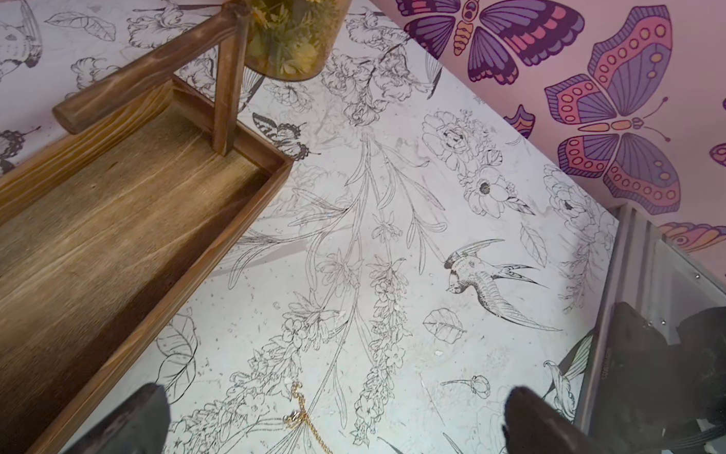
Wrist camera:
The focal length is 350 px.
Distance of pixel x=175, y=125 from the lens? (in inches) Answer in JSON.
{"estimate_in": 13.4}
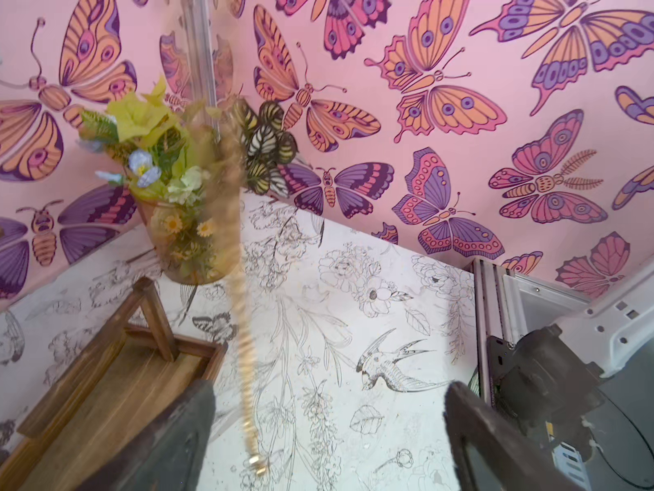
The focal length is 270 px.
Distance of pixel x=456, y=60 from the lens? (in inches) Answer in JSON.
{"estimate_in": 18.4}
